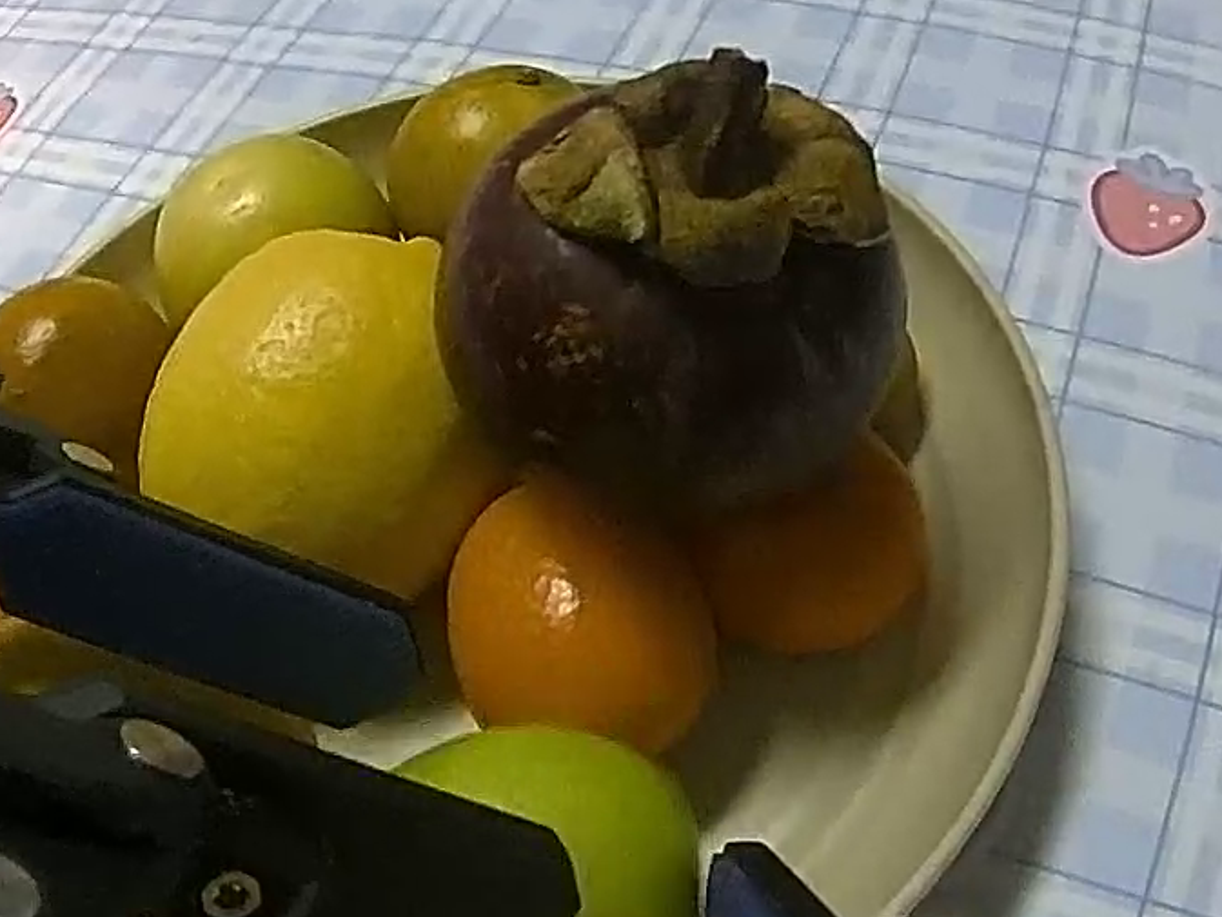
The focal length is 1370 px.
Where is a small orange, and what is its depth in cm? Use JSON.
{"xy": [578, 612], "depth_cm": 16.7}
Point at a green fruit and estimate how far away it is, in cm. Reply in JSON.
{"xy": [266, 187], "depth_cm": 21.7}
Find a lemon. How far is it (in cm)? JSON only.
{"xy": [305, 425], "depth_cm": 17.8}
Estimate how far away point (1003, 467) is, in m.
0.182
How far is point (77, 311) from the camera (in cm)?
21.3
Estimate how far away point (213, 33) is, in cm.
32.6
